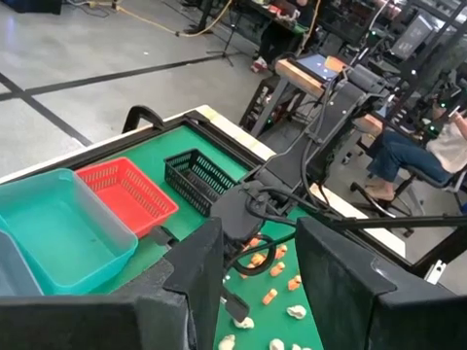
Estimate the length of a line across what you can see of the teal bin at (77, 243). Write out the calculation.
Physical size ≈ 19.3 cm
Edge pixels: (25, 179), (103, 282)
Size in pixels = √((103 - 25)² + (282 - 179)²) = 129 px
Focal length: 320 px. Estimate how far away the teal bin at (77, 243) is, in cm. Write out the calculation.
Depth = focal length · physical size / size in pixels = 320 · 19.3 / 129 = 47.9 cm
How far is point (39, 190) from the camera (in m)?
0.488
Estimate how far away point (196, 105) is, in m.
3.057
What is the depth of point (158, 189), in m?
0.572
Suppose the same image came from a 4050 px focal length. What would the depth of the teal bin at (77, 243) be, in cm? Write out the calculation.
Depth = focal length · physical size / size in pixels = 4050 · 19.3 / 129 = 605.9 cm
